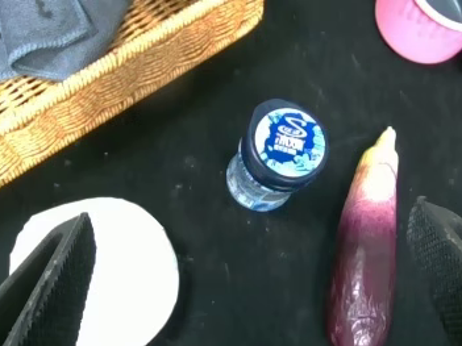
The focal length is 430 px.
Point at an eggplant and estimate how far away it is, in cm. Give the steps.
Position in the image: (363, 269)
Edge pixels: (339, 242), (395, 248)
Span in the image = sqrt((395 - 339)^2 + (248 - 242)^2) = 56 px
Physical span ≈ 3.6 cm
Depth = focal length * physical span / span in the image = 430 * 3.6 / 56 = 27.6 cm
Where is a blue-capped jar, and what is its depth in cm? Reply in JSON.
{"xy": [279, 155], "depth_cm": 22.8}
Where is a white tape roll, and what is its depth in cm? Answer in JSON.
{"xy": [113, 275], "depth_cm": 26.8}
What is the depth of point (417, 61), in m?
0.333
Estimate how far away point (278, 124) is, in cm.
23.0
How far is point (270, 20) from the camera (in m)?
0.326
